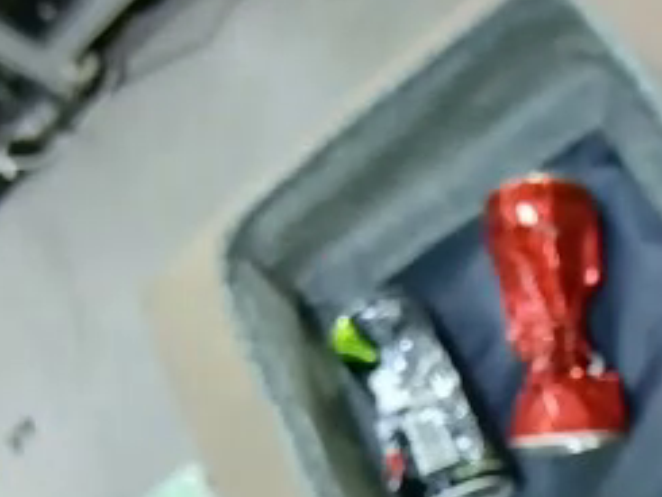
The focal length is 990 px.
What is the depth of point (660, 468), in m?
0.44
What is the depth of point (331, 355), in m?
0.51
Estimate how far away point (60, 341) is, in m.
1.72
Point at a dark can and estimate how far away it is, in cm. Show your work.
Pixel: (447, 476)
Endpoints: (376, 435), (463, 392)
Size in the image = sqrt((463 - 376)**2 + (435 - 392)**2) = 97 px
True size ~ 4.7 cm
Depth = focal length * true size / size in the image = 990 * 4.7 / 97 = 48.0 cm
